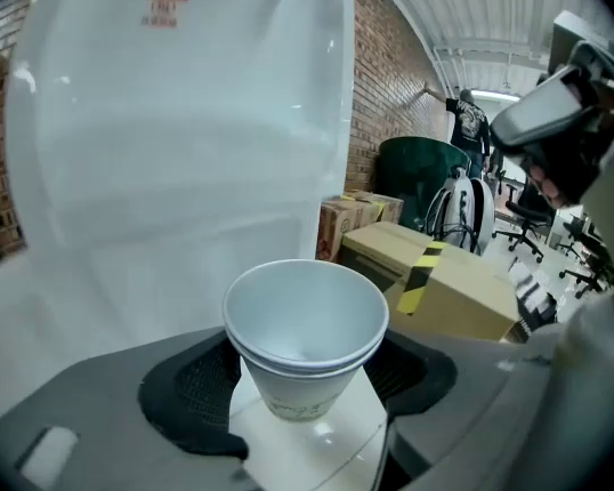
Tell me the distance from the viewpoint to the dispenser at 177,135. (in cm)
The camera is 8.3 cm from the dispenser at 177,135.
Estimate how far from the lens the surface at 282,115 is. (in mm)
Somewhere near 127 mm.
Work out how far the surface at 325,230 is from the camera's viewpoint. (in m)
Roughly 0.539 m.
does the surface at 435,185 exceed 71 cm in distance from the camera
Yes.
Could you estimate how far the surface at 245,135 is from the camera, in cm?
I'd estimate 11.6 cm.
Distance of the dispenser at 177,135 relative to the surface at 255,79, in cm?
Just about 7.7 cm.
